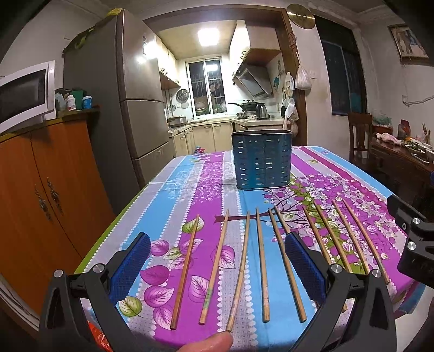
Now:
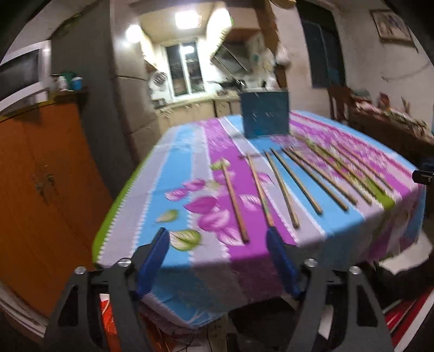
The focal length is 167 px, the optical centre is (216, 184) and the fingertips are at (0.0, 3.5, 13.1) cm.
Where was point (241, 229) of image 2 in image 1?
[174, 315]
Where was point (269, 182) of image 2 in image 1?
[230, 262]
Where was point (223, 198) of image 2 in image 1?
[176, 272]
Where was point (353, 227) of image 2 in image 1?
[299, 343]
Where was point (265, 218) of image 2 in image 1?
[201, 312]
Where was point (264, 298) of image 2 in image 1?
out of view
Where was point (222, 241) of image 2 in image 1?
[155, 320]
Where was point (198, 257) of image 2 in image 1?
[132, 326]
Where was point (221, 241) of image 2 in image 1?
[154, 320]
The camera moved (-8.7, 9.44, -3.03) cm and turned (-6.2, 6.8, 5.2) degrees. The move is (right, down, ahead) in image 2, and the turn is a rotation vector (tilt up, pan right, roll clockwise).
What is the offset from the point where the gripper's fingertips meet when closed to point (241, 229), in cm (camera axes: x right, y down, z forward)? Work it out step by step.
Match in image 1: (174, 315)
Lens distortion: too large to triangulate
Estimated depth ~ 19.4 cm
Right of the camera ~ 3.1 cm
Down from the camera ~ 5.4 cm
Offset = (right, down, depth) - fingertips = (3.1, 5.4, 19.4) - (0.0, 3.5, 13.1) = (3.1, 1.9, 6.3) cm
Between the fingers? no
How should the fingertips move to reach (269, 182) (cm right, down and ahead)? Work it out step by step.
Match in image 1: (230, 262)
Lens distortion: too large to triangulate
Estimated depth ~ 27.1 cm
Right of the camera ~ 8.9 cm
Down from the camera ~ -0.3 cm
Offset = (right, down, depth) - fingertips = (8.9, -0.3, 27.1) - (0.0, 3.5, 13.1) = (8.9, -3.8, 14.0) cm
Between the fingers? no
